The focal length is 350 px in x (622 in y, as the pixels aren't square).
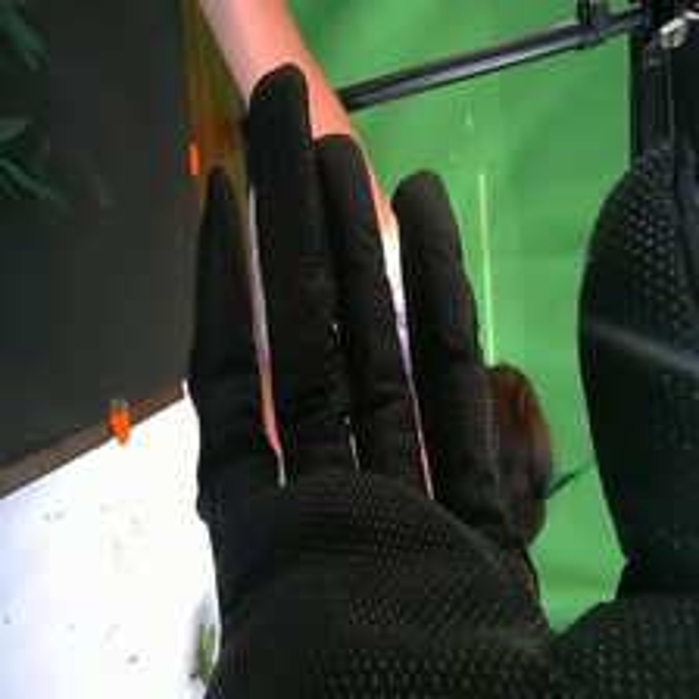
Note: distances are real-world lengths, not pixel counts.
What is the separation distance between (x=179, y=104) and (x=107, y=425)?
7.60 inches

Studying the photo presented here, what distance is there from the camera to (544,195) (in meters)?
1.237

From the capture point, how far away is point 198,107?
36.8cm

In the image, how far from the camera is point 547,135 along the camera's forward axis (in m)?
1.235

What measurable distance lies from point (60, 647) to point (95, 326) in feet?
0.335

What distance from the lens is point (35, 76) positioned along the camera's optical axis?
193mm

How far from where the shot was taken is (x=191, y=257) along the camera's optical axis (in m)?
0.334

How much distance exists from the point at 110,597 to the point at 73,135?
160mm

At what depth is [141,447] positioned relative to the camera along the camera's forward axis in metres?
0.249

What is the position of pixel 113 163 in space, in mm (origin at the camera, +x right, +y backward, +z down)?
(-167, -244, -72)

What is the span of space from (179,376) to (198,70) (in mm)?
196

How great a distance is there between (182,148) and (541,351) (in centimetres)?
127.4

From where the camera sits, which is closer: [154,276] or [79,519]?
[79,519]

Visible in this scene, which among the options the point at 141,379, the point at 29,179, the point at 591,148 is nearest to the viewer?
the point at 29,179

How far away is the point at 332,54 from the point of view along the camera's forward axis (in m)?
1.361

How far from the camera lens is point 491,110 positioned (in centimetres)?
125.1

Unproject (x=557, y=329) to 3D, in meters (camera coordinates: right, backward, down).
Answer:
(0.733, -1.259, -0.036)

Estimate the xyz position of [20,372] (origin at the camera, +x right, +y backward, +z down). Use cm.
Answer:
(-16.3, -17.2, 0.7)

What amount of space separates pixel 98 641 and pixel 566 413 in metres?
1.430

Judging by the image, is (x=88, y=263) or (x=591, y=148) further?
(x=591, y=148)

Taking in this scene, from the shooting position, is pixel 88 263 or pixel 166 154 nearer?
pixel 88 263

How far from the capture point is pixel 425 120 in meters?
1.266

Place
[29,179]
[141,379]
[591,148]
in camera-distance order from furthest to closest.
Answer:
[591,148] > [141,379] > [29,179]
